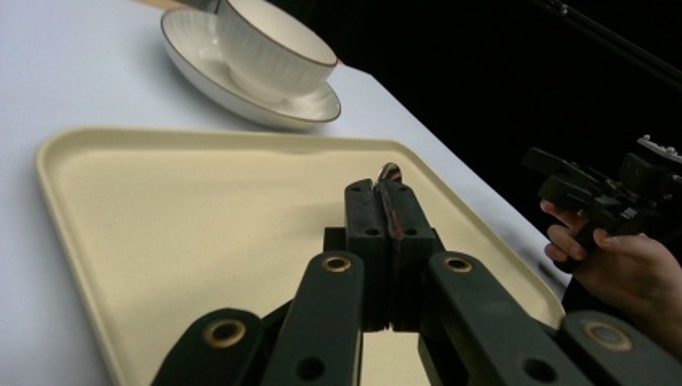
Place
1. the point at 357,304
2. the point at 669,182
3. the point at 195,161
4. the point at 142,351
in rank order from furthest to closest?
the point at 669,182 > the point at 195,161 > the point at 142,351 > the point at 357,304

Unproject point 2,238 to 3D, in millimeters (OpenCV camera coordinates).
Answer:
(-138, 19, 141)

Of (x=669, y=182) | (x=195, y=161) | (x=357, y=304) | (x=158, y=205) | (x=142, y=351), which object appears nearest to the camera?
(x=357, y=304)

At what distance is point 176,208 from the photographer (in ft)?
0.654

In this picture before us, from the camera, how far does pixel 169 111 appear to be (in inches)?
10.36

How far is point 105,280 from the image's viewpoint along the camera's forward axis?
151mm

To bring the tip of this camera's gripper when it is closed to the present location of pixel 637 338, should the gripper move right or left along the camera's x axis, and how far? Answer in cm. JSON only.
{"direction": "right", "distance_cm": 3.7}

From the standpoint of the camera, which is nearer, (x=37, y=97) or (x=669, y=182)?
(x=37, y=97)

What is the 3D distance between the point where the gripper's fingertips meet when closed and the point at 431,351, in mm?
49

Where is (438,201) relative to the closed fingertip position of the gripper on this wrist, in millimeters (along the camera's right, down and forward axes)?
(104, 3, 297)

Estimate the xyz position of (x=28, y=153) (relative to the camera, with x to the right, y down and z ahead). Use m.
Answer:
(-0.158, -0.020, 0.175)

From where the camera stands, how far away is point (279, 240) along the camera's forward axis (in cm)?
22.6

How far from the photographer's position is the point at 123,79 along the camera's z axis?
0.854 ft

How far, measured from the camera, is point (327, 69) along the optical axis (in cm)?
31.5

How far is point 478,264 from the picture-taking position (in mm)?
73

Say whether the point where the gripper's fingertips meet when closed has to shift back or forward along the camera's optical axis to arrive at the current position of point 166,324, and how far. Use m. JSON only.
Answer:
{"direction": "forward", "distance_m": 0.038}

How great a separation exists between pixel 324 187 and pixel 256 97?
11.1 centimetres

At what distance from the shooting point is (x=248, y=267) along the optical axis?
198 millimetres

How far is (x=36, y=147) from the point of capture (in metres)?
0.181

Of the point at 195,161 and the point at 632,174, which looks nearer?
the point at 195,161

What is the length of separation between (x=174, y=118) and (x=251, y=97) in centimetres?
8.6

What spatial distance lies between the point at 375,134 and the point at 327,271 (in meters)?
0.412

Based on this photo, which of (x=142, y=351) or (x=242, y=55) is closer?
(x=142, y=351)

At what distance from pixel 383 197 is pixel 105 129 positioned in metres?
0.175

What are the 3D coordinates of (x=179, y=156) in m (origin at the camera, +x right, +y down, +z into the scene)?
(-0.107, -0.024, 0.229)

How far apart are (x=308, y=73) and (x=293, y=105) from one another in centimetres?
6.6
